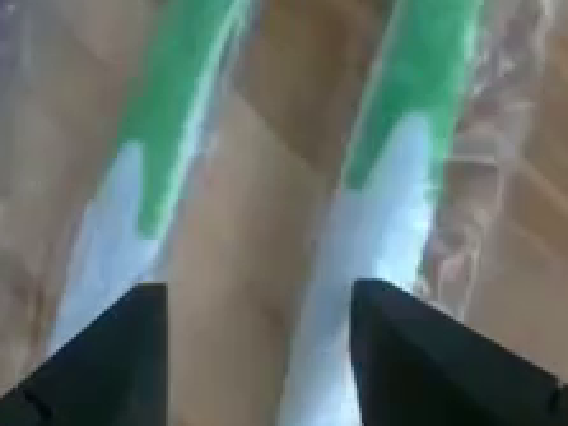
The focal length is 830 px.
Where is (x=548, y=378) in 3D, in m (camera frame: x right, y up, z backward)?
(0.024, -0.015, -0.079)

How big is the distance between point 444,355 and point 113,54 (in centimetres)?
5.9

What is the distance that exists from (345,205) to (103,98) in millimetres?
37

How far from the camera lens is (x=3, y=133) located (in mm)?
115

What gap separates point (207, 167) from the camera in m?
0.12

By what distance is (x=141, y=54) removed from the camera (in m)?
0.11

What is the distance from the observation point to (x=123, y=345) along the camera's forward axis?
0.08 m

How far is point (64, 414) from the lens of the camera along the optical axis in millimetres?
68

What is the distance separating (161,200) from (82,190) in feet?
0.04

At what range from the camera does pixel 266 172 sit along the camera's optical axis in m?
0.12

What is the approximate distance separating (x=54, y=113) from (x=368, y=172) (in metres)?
0.04

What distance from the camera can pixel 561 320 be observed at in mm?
121

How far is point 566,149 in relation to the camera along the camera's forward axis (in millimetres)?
113

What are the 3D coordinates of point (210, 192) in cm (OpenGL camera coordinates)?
(-1.1, 0.3, -11.7)

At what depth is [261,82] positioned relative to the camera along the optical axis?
11.1 centimetres

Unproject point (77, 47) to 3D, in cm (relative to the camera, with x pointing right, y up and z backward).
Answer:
(-2.8, 2.3, -11.0)
